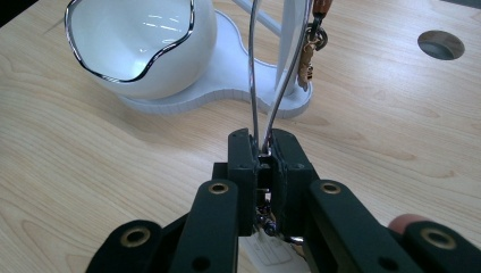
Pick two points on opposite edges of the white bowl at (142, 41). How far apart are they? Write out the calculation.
Actual span ~ 12.5 cm
Edges: (73, 49), (212, 49)
Span in pixels = 212 - 73 = 139 px
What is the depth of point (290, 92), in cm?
25.2
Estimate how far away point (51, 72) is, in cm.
31.1
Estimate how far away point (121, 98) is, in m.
0.278
